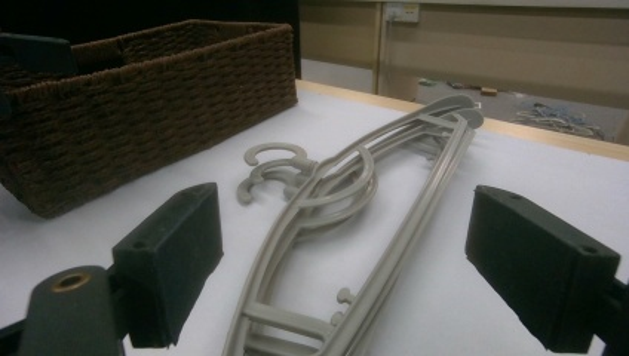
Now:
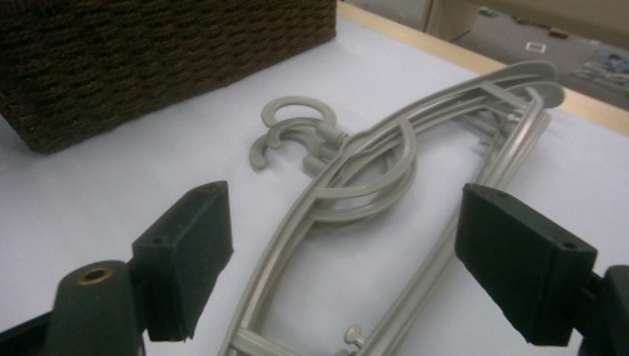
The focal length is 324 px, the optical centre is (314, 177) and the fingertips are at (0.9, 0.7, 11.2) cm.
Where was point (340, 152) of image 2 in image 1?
[313, 173]
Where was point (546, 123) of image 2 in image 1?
[472, 137]
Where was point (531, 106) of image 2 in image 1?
[458, 125]
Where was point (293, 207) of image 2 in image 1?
[280, 217]
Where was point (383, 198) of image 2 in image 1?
[355, 202]
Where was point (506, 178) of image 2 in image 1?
[446, 179]
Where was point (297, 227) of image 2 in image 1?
[285, 231]
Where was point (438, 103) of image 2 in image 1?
[388, 134]
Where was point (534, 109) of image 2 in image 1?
[461, 127]
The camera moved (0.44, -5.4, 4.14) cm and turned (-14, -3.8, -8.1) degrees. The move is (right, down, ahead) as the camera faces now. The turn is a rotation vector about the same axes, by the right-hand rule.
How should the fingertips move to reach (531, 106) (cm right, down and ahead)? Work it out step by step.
In image 1: (458, 125)
Lens distortion: small
Corrected for the turn = (458, 125) rotated by (14, 3.8, 8.1) degrees = (508, 61)
Parallax in y = 61 - 106 = -45 px
Pixels from centre = 61 - 177 = -116 px
Depth = (focal length * move down - pixels from centre * move ahead) / parallax = (324 * (-5.4) - (-116) * 4.14) / (-45) = (-1749.6 - (-480.24)) / (-45) = -1269.36 / (-45) = 28.2 cm
Right of the camera ≈ 19.2 cm
Down from the camera ≈ -6.3 cm
Offset = (right, down, depth) - fingertips = (19.2, -6.3, 28.2) - (0.9, 0.7, 11.2) = (18.3, -7.0, 17.0) cm
Between the fingers? no
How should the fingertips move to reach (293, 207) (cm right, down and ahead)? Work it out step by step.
In image 1: (280, 217)
Lens distortion: small
Corrected for the turn = (280, 217) rotated by (14, 3.8, 8.1) degrees = (302, 134)
Parallax in y = 134 - 207 = -73 px
Pixels from centre = 134 - 177 = -43 px
Depth = (focal length * move down - pixels from centre * move ahead) / parallax = (324 * (-5.4) - (-43) * 4.14) / (-73) = (-1749.6 - (-178.02)) / (-73) = -1571.58 / (-73) = 21.5 cm
Right of the camera = (x - centre x) * depth / focal length = (293 - 314) * 21.5 / 324 = -1.4 cm
Down from the camera = (y - centre y) * depth / focal length = (207 - 177) * 21.5 / 324 = 2.0 cm
Offset = (right, down, depth) - fingertips = (-1.4, 2.0, 21.5) - (0.9, 0.7, 11.2) = (-2.3, 1.3, 10.3) cm
Between the fingers? no
